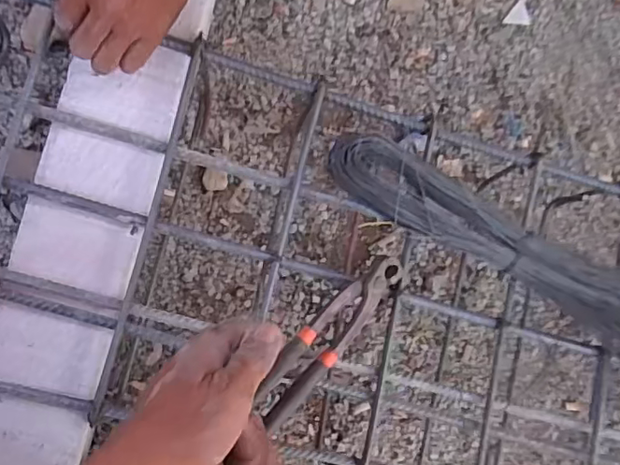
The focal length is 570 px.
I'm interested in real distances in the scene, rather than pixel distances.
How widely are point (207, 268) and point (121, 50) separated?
30.7 cm

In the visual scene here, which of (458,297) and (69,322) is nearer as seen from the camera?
(69,322)

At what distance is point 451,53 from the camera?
2.799ft

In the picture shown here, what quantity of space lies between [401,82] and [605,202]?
34.0cm

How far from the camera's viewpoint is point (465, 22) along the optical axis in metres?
0.87

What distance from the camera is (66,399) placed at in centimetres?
42.8

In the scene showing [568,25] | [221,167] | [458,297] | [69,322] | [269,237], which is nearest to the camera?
[69,322]

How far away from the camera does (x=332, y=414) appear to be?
0.72 meters

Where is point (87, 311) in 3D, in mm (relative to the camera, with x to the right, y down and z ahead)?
(-186, 66, 444)

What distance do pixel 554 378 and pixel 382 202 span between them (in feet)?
1.60

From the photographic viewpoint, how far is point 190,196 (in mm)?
704

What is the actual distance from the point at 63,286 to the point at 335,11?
54.9 centimetres

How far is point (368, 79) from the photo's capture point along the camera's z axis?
31.95 inches

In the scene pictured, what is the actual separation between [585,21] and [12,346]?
89.9 cm

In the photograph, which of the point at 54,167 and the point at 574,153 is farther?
the point at 574,153

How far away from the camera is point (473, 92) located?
855 millimetres

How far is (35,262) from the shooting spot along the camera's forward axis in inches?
17.51

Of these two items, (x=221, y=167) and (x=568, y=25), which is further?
(x=568, y=25)

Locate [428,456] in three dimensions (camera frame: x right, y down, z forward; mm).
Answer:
(155, 300, 747)

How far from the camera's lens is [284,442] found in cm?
68.5

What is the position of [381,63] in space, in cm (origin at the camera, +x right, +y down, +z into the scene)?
(8.8, -22.0, 81.4)

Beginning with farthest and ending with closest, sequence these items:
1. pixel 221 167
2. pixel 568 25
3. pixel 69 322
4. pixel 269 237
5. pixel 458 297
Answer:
pixel 568 25
pixel 458 297
pixel 269 237
pixel 221 167
pixel 69 322

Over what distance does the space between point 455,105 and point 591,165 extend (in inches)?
8.93
